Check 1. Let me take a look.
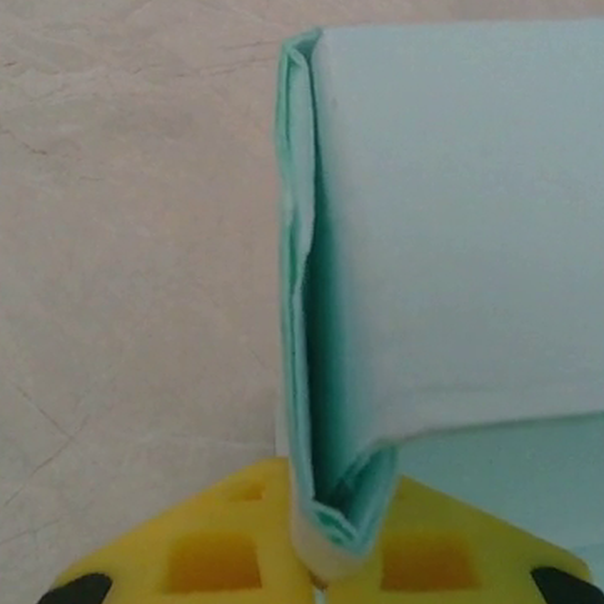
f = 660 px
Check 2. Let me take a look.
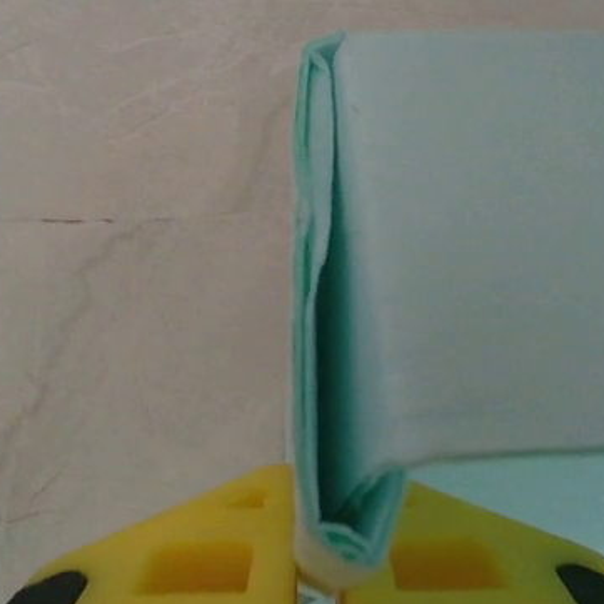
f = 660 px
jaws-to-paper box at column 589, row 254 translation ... right 1.9 centimetres, then up 5.2 centimetres, then back 2.6 centimetres
